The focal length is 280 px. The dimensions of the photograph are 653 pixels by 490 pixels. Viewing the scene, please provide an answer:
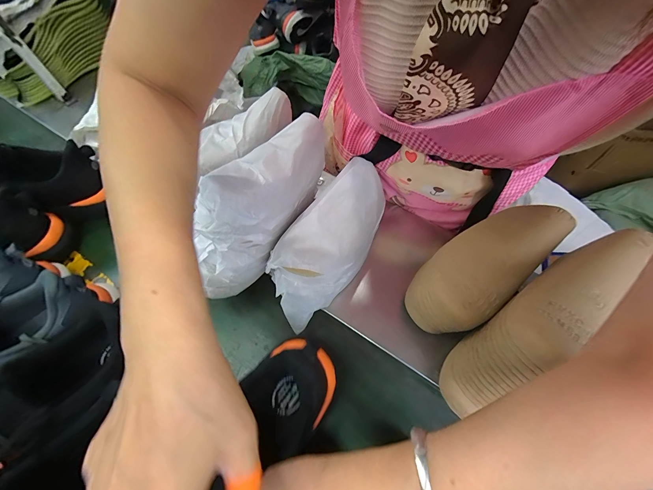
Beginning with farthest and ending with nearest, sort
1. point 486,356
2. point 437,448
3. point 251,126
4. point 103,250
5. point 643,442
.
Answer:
point 103,250
point 251,126
point 486,356
point 437,448
point 643,442

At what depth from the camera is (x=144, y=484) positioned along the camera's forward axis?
132 mm

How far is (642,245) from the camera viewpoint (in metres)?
0.271

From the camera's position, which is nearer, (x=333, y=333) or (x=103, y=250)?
(x=333, y=333)

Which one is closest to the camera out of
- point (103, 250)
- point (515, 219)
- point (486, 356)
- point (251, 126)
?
point (486, 356)

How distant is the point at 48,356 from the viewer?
34.2 centimetres

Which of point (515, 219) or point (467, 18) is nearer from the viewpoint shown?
point (467, 18)

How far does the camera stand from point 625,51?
0.143 metres

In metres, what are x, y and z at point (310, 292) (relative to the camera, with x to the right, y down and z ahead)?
(-0.023, 0.066, 0.393)

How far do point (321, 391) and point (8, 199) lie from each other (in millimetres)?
548

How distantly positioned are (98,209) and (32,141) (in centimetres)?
33.1

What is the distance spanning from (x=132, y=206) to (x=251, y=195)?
0.158 meters

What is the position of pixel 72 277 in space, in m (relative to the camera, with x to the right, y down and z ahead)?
(-0.344, 0.045, 0.384)

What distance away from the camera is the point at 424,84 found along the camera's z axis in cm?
18.8

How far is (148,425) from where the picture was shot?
0.459 ft

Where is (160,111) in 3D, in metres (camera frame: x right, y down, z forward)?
(-0.122, -0.097, 0.207)

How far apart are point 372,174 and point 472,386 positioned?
29.9 centimetres

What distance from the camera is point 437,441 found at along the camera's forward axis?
0.608ft

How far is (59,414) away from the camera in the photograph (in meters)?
0.291

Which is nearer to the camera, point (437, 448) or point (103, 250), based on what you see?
point (437, 448)

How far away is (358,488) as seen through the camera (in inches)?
7.47

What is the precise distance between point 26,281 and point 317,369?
1.459ft

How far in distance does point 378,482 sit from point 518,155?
0.887 feet
